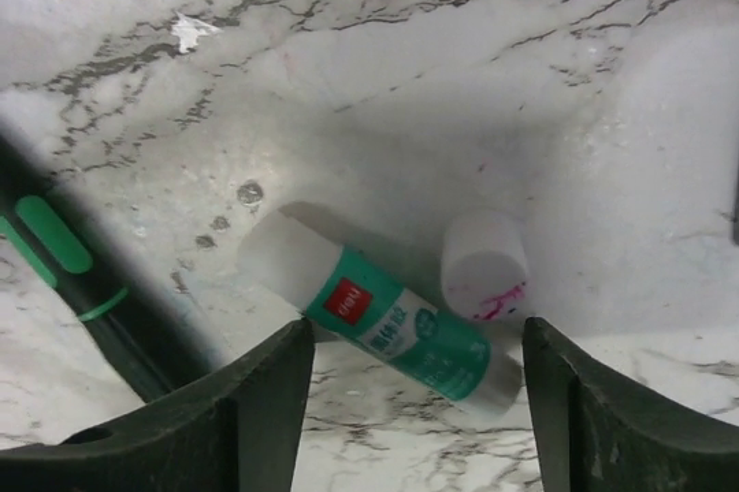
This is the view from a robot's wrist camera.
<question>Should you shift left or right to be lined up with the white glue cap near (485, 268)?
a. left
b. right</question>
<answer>b</answer>
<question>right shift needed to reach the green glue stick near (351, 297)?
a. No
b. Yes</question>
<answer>a</answer>
